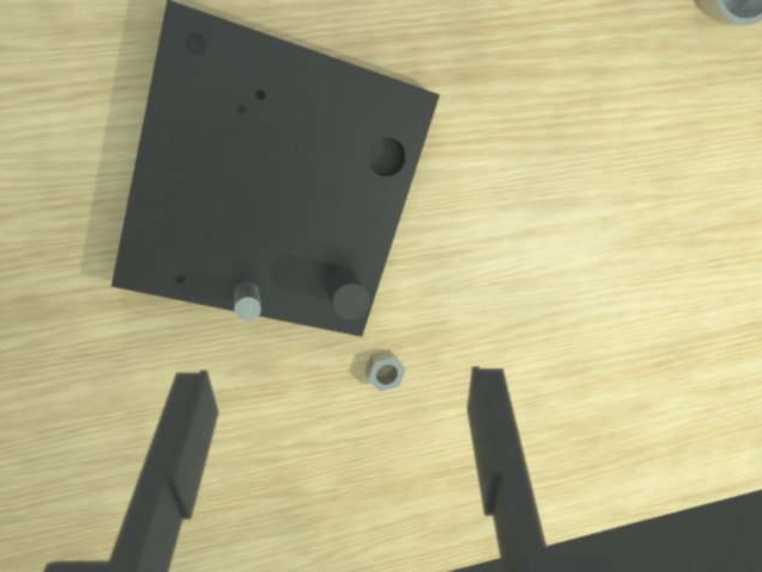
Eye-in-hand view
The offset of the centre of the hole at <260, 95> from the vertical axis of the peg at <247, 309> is 5 inches.
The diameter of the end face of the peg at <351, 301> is 1 inch.
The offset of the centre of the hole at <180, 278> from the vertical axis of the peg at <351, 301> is 4 inches.
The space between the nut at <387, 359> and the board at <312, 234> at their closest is 1 inch.
